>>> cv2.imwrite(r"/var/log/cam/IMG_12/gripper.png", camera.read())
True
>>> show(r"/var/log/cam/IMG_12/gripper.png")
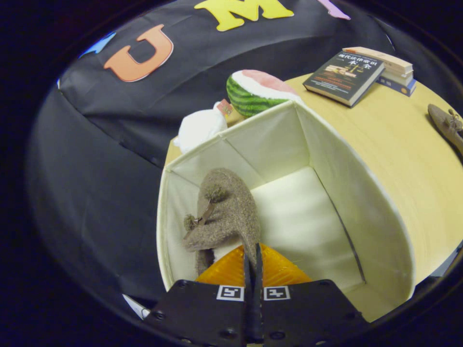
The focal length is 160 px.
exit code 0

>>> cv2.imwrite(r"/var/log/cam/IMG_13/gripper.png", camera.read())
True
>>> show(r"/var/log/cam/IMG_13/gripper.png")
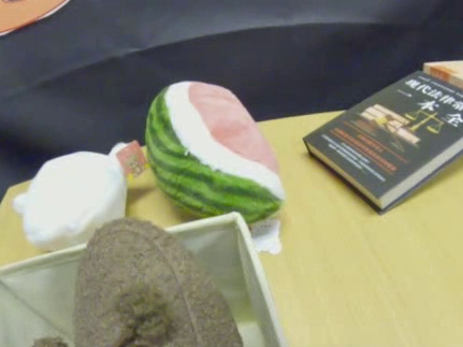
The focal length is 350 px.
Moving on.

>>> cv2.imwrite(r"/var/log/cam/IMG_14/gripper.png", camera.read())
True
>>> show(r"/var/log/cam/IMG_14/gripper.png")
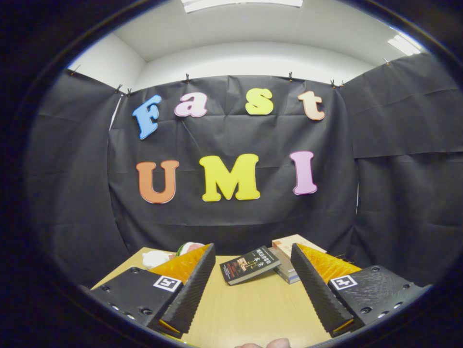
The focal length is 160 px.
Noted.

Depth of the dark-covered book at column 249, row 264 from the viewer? About 57.5 centimetres
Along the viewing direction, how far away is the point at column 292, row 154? About 90.8 centimetres
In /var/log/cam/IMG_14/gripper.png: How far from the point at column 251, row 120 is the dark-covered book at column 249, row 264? About 94.2 centimetres
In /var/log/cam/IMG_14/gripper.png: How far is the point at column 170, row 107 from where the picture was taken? About 99.7 centimetres
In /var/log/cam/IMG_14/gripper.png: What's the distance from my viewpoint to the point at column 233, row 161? About 93.5 centimetres
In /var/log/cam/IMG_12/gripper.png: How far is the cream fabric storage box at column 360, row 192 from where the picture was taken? About 9.7 centimetres
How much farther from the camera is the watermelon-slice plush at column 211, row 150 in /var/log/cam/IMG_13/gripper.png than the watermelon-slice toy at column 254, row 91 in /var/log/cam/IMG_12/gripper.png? 8.1 centimetres
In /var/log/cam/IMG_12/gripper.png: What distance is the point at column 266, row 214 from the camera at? About 25.9 centimetres
